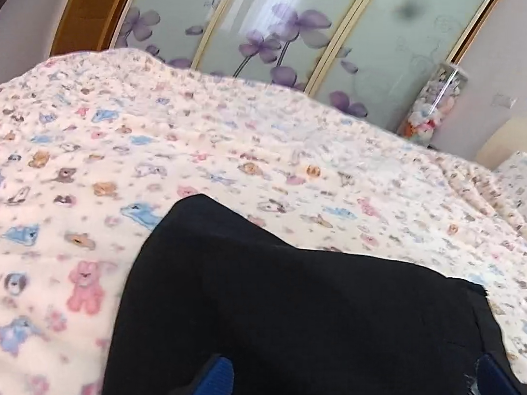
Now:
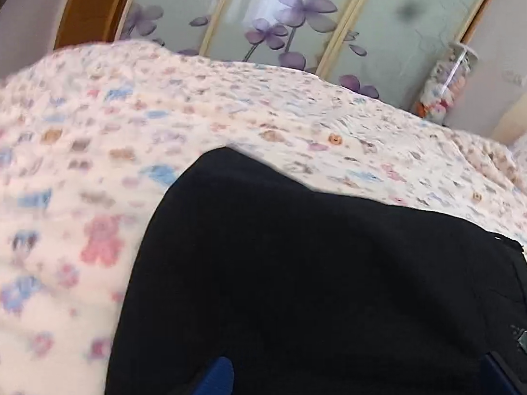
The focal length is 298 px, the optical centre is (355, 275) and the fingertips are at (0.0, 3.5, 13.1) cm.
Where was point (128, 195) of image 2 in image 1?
[110, 237]
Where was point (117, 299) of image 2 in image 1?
[103, 346]
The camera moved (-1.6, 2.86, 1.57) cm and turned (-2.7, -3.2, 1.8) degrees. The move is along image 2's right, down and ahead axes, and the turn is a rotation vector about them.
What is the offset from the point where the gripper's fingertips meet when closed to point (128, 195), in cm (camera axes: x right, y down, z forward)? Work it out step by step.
Match in image 1: (110, 237)
Lens distortion: too large to triangulate
Estimated depth ≈ 17.9 cm
Right of the camera ≈ -18.1 cm
Down from the camera ≈ -6.3 cm
Offset = (right, down, depth) − fingertips = (-18.1, -6.3, 17.9) − (0.0, 3.5, 13.1) = (-18.1, -9.8, 4.8) cm
Between the fingers? no
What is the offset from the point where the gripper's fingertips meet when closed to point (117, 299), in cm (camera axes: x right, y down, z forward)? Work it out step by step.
Match in image 1: (103, 346)
Lens distortion: too large to triangulate
Estimated depth ≈ 12.0 cm
Right of the camera ≈ -12.7 cm
Down from the camera ≈ 1.3 cm
Offset = (right, down, depth) − fingertips = (-12.7, 1.3, 12.0) − (0.0, 3.5, 13.1) = (-12.7, -2.2, -1.1) cm
Between the fingers? no
